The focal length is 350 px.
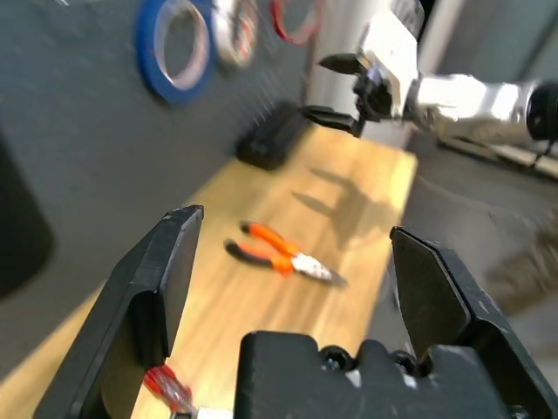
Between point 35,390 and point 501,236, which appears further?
point 501,236

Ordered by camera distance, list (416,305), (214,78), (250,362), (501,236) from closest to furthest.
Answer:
(250,362)
(416,305)
(214,78)
(501,236)

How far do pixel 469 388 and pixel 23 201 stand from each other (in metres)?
0.308

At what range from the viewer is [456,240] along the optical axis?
1231 mm

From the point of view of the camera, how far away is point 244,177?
1.832ft

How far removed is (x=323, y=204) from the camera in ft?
1.668

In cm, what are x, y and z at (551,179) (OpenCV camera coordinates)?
(124.2, -14.7, 154.2)

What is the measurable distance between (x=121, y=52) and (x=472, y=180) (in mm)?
1581

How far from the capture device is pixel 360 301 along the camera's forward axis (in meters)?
0.392

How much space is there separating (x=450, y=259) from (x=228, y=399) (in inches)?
11.62

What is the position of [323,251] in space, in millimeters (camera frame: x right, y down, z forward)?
(60, 52, 445)

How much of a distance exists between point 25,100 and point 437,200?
140.9cm

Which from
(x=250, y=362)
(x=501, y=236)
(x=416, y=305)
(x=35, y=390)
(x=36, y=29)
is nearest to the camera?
(x=250, y=362)

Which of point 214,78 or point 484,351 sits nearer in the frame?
point 484,351

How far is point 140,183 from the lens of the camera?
375 mm

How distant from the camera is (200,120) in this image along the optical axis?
0.441m

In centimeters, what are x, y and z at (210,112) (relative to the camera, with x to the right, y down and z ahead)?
(-8.9, -13.2, 45.6)

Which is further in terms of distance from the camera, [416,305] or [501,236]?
[501,236]

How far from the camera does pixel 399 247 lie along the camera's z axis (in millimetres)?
114

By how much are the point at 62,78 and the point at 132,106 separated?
0.074m

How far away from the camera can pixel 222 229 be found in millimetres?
478

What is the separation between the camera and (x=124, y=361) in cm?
7.5

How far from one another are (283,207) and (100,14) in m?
0.316
